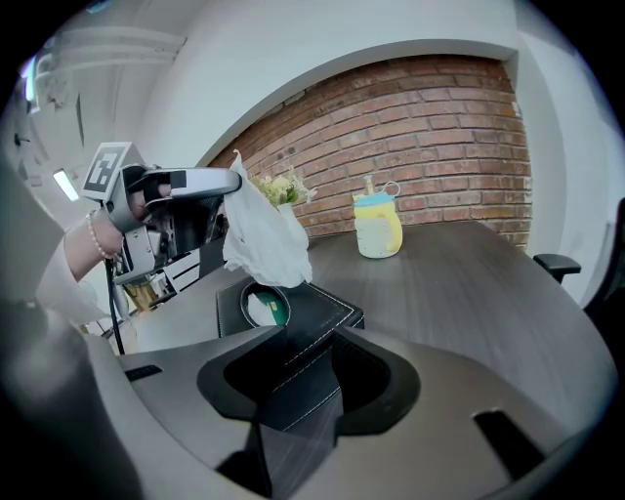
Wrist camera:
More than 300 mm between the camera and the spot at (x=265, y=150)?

Yes

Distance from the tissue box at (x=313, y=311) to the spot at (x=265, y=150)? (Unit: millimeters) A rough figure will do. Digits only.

834

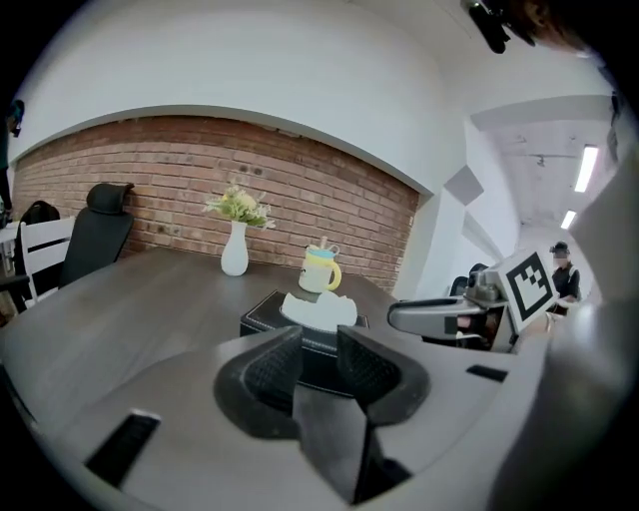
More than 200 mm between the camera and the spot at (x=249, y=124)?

Yes

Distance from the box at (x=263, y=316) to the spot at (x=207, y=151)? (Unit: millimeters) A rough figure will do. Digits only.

813

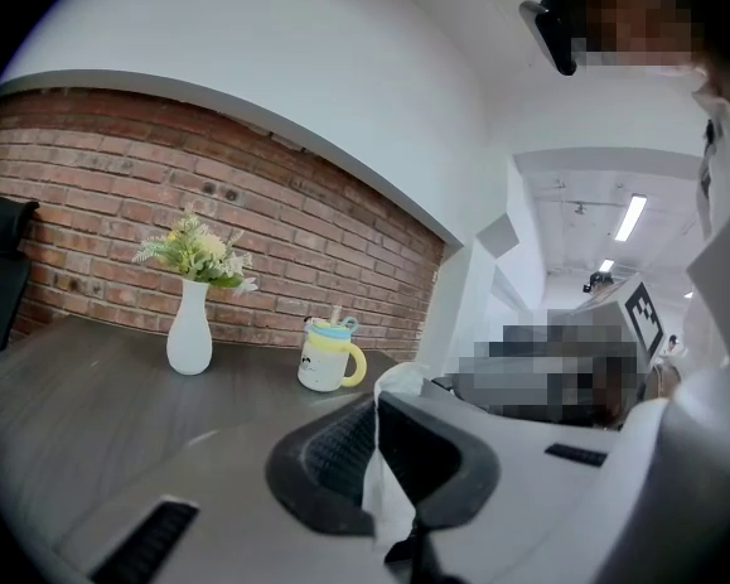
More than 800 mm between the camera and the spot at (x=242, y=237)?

No

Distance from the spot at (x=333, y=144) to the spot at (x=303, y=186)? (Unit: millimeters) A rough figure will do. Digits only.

172

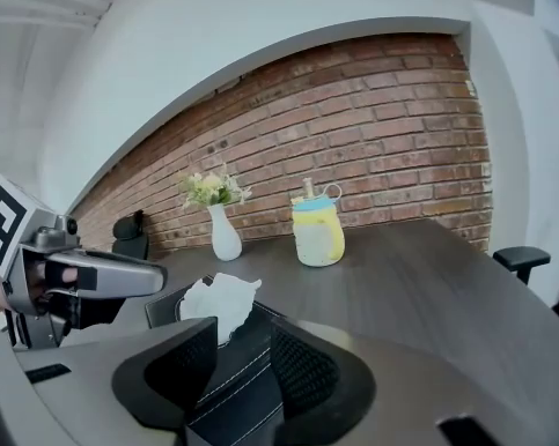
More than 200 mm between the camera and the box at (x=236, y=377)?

No

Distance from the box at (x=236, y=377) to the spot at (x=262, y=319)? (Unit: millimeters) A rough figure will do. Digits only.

64

